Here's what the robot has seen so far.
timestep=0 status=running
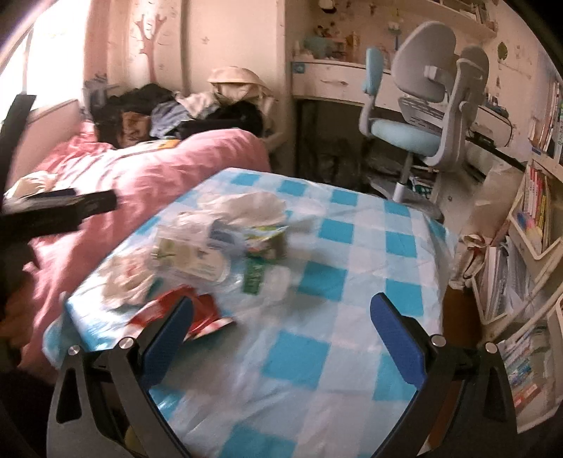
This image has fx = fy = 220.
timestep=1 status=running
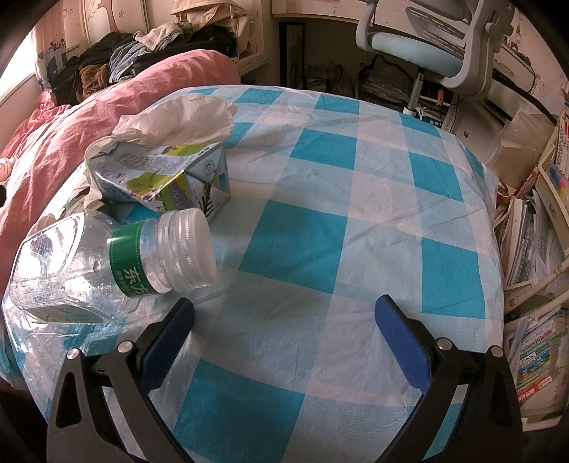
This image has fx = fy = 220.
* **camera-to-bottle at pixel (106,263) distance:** 3.1 inches
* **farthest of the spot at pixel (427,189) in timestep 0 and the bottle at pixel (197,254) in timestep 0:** The spot at pixel (427,189) in timestep 0
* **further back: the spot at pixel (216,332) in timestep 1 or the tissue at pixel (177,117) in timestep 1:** The tissue at pixel (177,117) in timestep 1
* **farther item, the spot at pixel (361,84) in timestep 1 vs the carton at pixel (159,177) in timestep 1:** The spot at pixel (361,84) in timestep 1
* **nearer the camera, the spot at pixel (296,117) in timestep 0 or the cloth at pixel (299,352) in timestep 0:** The cloth at pixel (299,352) in timestep 0
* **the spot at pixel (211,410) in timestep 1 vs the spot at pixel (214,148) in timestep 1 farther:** The spot at pixel (214,148) in timestep 1
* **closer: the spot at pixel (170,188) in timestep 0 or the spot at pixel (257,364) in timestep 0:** The spot at pixel (257,364) in timestep 0
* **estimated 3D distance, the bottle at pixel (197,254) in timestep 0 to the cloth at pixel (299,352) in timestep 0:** 5.9 inches
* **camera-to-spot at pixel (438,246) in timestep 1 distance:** 5.1 inches
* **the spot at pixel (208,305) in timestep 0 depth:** 9.1 inches
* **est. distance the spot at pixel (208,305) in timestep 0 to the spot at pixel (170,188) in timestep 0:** 12.7 inches
